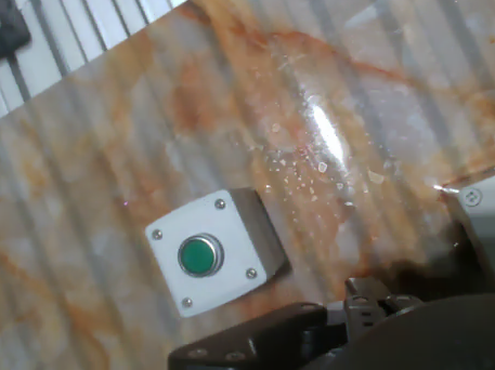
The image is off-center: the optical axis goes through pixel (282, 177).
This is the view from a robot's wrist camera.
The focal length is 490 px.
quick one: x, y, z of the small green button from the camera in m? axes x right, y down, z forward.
[-0.056, 0.050, 0.333]

